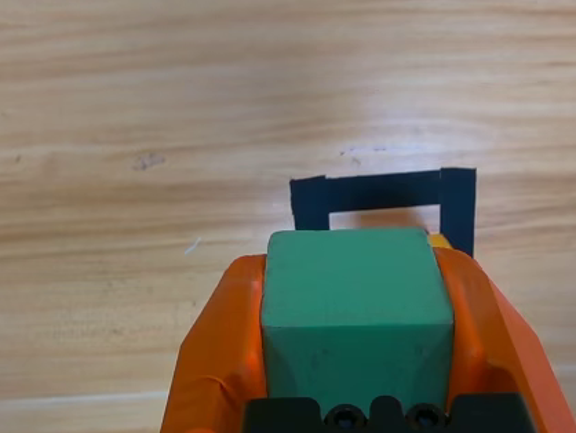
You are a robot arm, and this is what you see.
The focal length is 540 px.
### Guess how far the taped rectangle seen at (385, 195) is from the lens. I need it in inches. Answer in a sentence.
The camera is separated from the taped rectangle seen at (385, 195) by 11.9in.

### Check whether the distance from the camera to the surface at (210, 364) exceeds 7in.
No.

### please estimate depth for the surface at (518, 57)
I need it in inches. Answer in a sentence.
In this image, the depth of the surface at (518, 57) is roughly 10.9in.

